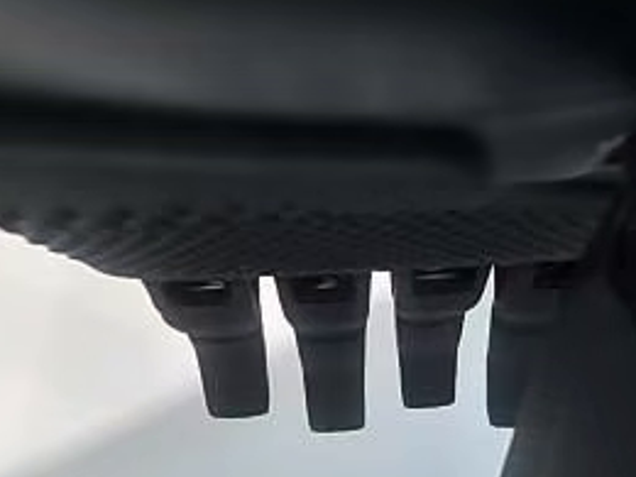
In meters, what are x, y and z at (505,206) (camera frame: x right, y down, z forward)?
(0.018, -0.003, 0.071)

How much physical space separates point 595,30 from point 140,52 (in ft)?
0.11

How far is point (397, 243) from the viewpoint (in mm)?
81

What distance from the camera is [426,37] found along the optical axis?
0.06m

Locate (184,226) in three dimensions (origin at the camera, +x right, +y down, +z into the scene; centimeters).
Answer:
(-1.3, -0.1, 7.7)

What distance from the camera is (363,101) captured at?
0.198 feet

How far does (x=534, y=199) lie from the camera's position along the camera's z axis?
0.229 feet

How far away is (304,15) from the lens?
0.183ft

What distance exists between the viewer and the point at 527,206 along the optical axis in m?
0.07

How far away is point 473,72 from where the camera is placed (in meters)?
0.06

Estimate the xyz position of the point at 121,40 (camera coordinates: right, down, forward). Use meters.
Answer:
(-0.014, -0.014, 0.058)

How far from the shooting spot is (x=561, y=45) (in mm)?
55

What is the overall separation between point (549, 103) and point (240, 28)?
2.4cm

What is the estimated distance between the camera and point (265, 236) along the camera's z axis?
0.258ft
